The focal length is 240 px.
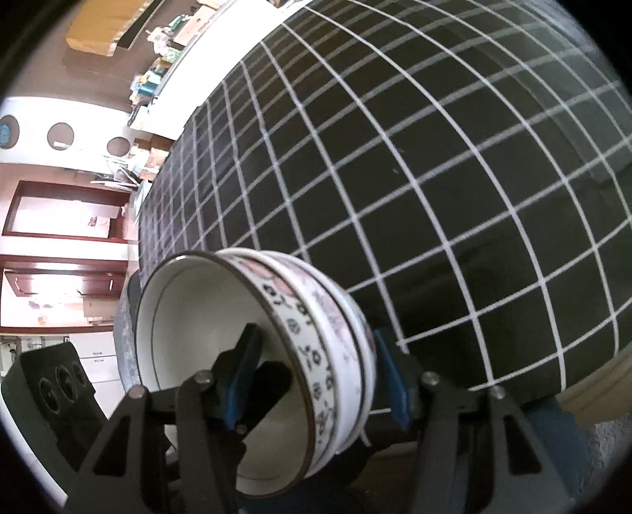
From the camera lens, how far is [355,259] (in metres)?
0.152

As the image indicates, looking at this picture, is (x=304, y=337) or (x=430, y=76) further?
(x=430, y=76)

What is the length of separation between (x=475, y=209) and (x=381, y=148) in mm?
73

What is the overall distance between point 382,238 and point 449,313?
5.9cm

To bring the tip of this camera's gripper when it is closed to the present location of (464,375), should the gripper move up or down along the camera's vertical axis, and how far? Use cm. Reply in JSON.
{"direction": "down", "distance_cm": 2.4}

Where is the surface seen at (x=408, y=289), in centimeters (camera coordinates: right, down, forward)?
(5.2, 1.1, 13.2)

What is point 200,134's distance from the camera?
0.296 metres

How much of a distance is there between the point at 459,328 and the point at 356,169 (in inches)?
4.68

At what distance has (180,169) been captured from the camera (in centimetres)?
32.1

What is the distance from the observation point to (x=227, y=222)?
23.2cm

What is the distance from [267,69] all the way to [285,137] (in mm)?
141

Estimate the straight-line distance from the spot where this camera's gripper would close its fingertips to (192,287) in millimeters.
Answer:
82

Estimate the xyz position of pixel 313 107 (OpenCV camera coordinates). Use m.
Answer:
(-0.003, -0.140, 0.178)

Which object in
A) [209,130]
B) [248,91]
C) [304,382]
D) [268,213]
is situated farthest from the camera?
[209,130]

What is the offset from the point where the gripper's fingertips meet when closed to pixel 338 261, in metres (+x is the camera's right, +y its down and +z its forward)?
(0.013, -0.042, 0.029)

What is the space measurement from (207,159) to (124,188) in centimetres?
182.3

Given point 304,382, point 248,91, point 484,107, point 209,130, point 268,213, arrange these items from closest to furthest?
point 304,382 → point 484,107 → point 268,213 → point 248,91 → point 209,130

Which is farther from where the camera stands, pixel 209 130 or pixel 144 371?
pixel 209 130

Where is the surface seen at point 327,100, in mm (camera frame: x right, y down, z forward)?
(9, -143, 170)

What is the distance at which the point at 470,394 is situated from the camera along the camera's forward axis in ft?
0.219

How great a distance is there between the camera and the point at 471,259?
11.1cm

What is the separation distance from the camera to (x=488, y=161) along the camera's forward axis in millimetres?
104

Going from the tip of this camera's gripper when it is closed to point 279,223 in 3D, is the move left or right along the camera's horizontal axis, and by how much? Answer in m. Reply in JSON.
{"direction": "left", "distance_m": 0.031}

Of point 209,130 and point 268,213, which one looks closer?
point 268,213

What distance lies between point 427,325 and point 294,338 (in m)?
0.083

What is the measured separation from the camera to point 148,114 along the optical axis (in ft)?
2.972

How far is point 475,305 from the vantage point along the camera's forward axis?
10.9cm
